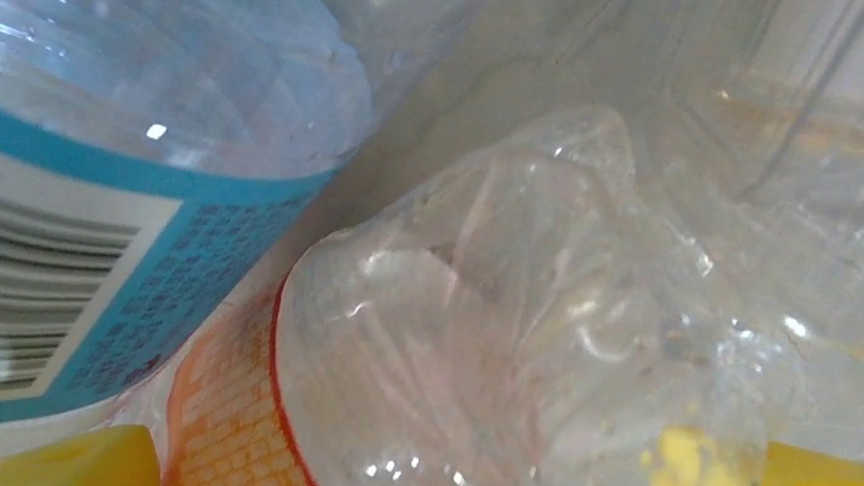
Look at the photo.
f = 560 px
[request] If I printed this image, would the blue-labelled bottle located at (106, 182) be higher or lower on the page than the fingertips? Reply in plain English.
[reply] In the image, the blue-labelled bottle located at (106, 182) appears higher than the fingertips.
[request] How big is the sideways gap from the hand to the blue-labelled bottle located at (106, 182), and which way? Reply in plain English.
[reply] Something like 2.4 centimetres to the left.
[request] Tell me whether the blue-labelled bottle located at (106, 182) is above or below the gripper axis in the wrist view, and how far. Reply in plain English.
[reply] Just 5.7 centimetres up.
